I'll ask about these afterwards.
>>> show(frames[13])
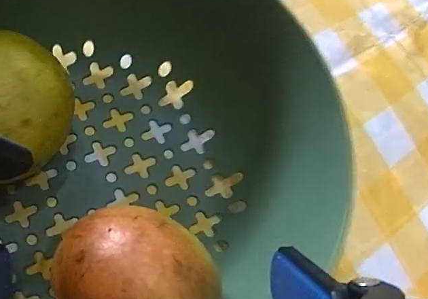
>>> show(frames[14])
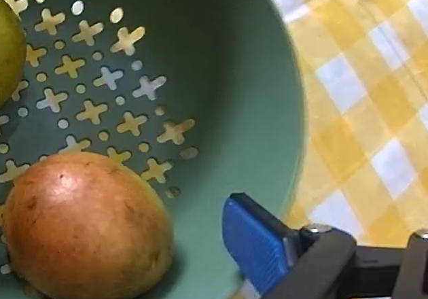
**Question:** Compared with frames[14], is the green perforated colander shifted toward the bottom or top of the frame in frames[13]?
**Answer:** bottom

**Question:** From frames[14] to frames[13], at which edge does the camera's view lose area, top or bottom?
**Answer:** bottom

